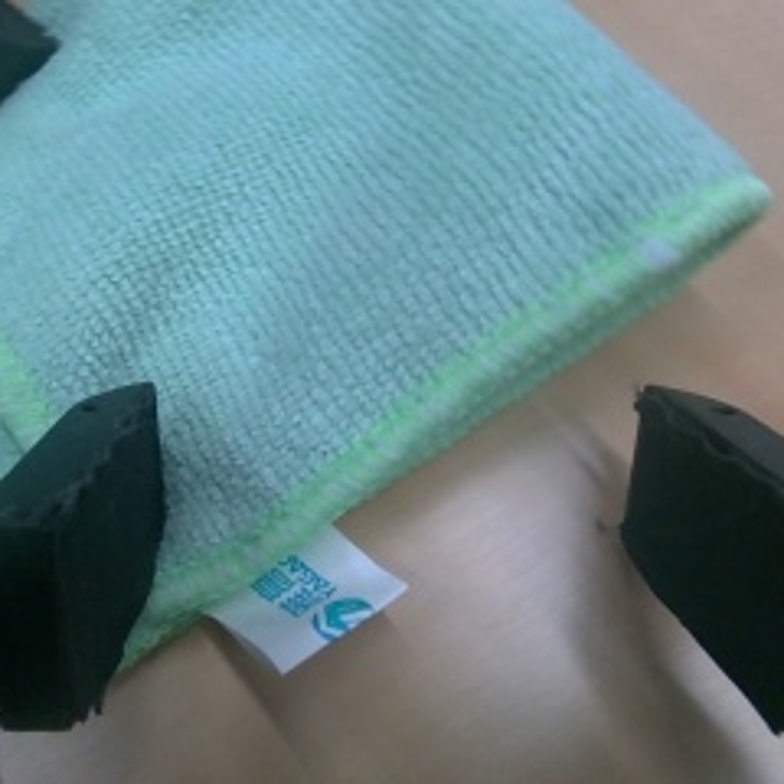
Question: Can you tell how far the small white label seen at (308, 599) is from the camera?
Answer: 8.6 cm

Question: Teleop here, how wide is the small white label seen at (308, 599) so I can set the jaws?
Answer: 1.9 cm

